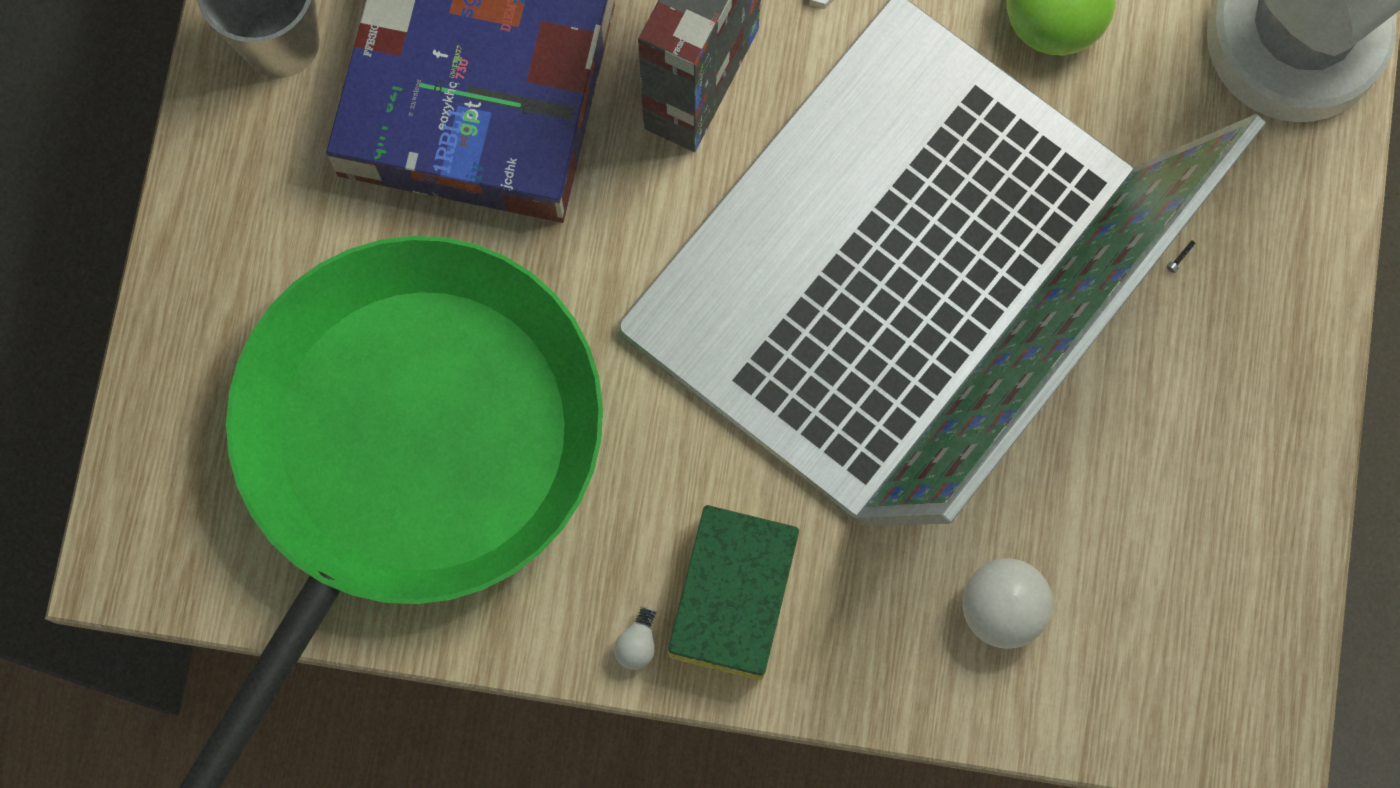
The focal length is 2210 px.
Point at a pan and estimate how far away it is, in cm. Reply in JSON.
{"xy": [403, 438], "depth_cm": 144.5}
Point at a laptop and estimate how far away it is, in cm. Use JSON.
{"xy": [913, 270], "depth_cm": 146.2}
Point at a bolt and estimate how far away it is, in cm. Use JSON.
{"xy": [1181, 256], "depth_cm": 147.3}
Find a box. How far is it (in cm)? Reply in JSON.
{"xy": [691, 63], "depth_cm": 133.4}
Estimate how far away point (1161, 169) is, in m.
1.402
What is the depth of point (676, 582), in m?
1.429
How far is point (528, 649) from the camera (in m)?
1.419
